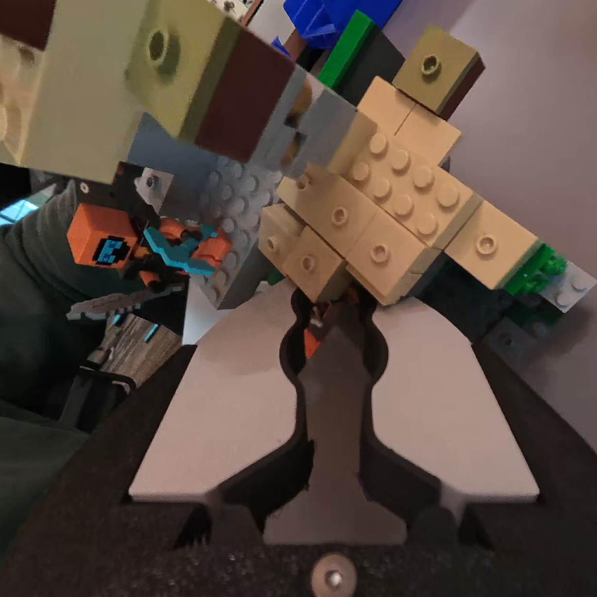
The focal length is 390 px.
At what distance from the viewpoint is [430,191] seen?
0.096 m

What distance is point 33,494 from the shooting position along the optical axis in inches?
12.58

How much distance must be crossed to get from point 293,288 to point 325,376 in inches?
7.10

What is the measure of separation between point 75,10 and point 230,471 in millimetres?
75

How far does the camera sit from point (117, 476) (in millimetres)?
68

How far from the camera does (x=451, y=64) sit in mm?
95

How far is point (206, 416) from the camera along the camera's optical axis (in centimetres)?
7.8

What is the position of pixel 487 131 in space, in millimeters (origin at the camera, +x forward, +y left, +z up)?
(265, -135, 118)

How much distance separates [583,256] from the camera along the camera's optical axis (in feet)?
0.559

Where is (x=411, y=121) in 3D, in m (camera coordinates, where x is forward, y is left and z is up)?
(0.104, -0.031, 0.048)

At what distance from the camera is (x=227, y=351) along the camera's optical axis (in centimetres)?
9.4

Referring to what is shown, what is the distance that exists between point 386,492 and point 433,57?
103 mm

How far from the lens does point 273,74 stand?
0.068 meters

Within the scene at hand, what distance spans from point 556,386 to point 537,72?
0.220m

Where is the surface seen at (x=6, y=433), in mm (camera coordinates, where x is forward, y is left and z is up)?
(355, 244, -114)

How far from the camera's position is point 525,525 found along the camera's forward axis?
0.182 ft

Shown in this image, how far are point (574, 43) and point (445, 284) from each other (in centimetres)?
21.9
